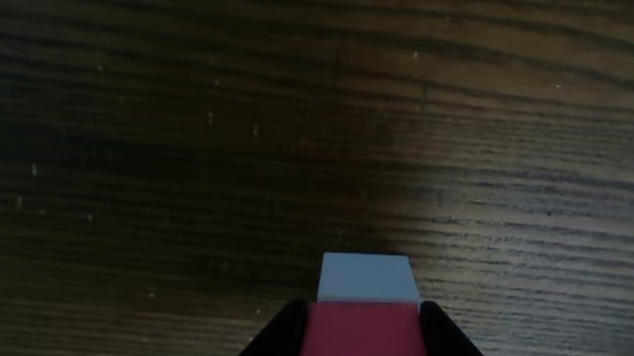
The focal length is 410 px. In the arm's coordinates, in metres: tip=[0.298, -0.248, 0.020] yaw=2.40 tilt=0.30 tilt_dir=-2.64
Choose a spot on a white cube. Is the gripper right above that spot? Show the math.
White cube: at (367, 277)
Where the gripper would land: (358, 325)
Error right in the picture ≈ 0.002 m
Error up in the picture ≈ 0.006 m
Picture right, in the arm's axes = (cos(yaw), sin(yaw)) = (cos(2.40), sin(2.40)) = (-0.737, 0.675)
Picture up, in the arm's axes = (-sin(yaw), cos(yaw)) = (-0.675, -0.737)
Move = error right * picture right + error up * picture up = 0.002 * (-0.737, 0.675) + 0.006 * (-0.675, -0.737) = (-0.006, -0.003) m
New position = tip + move = (0.298, -0.248) + (-0.006, -0.003) = (0.292, -0.251) m
Distance to move = sqrt((-0.006)^2 + (-0.003)^2) = 0.007 m
Lined up (within 0.02 m)? 0.007 < 0.02, so yes
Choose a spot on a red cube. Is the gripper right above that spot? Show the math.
Red cube: at (365, 352)
Where the gripper would land: (358, 325)
Error right in the picture ≈ 0.000 m
Error up in the picture ≈ 0.006 m, after correcting for the viewing angle (in raw pixels, the point is below the landing spot)
Picture right, in the arm's axes = (cos(yaw), sin(yaw)) = (cos(2.40), sin(2.40)) = (-0.737, 0.675)
Picture up, in the arm's axes = (-sin(yaw), cos(yaw)) = (-0.675, -0.737)
Move = error right * picture right + error up * picture up = 0.000 * (-0.737, 0.675) + 0.006 * (-0.675, -0.737) = (-0.004, -0.004) m
New position = tip + move = (0.298, -0.248) + (-0.004, -0.004) = (0.294, -0.252) m
Distance to move = sqrt((-0.004)^2 + (-0.004)^2) = 0.006 m
Lined up (within 0.02 m)? 0.006 < 0.02, so yes
